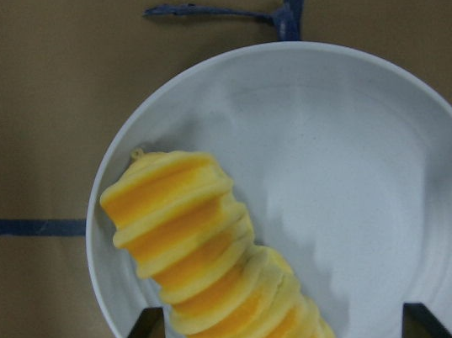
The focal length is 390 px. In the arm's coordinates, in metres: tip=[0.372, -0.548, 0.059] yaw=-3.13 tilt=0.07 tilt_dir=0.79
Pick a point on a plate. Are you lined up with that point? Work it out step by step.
Plate: pixel (385, 182)
Where the gripper would land: (279, 289)
Offset right in the image ≈ 0.055 m
Offset up in the image ≈ 0.043 m
Image right, in the arm's axes = (cos(yaw), sin(yaw)) = (cos(-3.13), sin(-3.13)) = (-1.000, -0.012)
Image up, in the arm's axes = (-sin(yaw), cos(yaw)) = (0.012, -1.000)
Move = offset right × image right + offset up × image up = 0.055 × (-1.000, -0.012) + 0.043 × (0.012, -1.000) = (-0.054, -0.044) m
New position = tip + move = (0.372, -0.548) + (-0.054, -0.044) = (0.318, -0.592) m
Distance to move = √((-0.054)² + (-0.044)²) = 0.070 m
Lined up (within 0.02 m)? 0.070 ≥ 0.02, so no
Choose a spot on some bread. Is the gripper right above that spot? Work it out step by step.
Bread: pixel (209, 257)
Where the gripper would land: (279, 289)
Offset right in the image ≈ -0.031 m
Offset up in the image ≈ 0.018 m
Image right, in the arm's axes = (cos(yaw), sin(yaw)) = (cos(-3.13), sin(-3.13)) = (-1.000, -0.012)
Image up, in the arm's axes = (-sin(yaw), cos(yaw)) = (0.012, -1.000)
Move = offset right × image right + offset up × image up = -0.031 × (-1.000, -0.012) + 0.018 × (0.012, -1.000) = (0.031, -0.018) m
New position = tip + move = (0.372, -0.548) + (0.031, -0.018) = (0.403, -0.566) m
Distance to move = √(0.031² + (-0.018)²) = 0.036 m
Lined up (within 0.02 m)? 0.036 ≥ 0.02, so no
